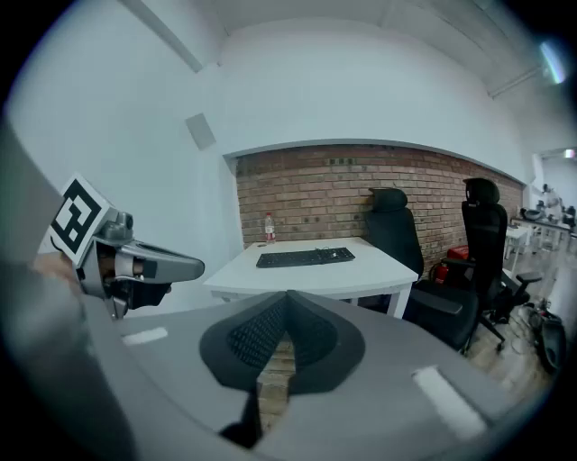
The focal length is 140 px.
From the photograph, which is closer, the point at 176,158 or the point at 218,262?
the point at 176,158

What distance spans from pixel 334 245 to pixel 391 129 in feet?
2.955

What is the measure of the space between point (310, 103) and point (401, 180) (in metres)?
0.877

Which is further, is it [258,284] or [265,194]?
[265,194]

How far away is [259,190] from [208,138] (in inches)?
20.19

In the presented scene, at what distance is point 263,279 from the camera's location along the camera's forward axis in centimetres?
49.5

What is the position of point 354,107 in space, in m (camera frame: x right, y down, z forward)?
(0.439, -0.790, 0.684)

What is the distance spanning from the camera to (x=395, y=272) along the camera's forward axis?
425mm

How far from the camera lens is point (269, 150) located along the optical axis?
36.75 inches

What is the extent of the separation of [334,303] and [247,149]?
0.958m

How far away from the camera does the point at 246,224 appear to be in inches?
40.75

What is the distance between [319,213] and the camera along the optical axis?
3.171 ft

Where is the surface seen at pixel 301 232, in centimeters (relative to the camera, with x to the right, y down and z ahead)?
(9.5, 4.9, 100.0)

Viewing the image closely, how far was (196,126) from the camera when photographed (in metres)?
0.659

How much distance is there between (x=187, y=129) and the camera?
2.068 feet

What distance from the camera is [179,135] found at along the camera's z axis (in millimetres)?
586
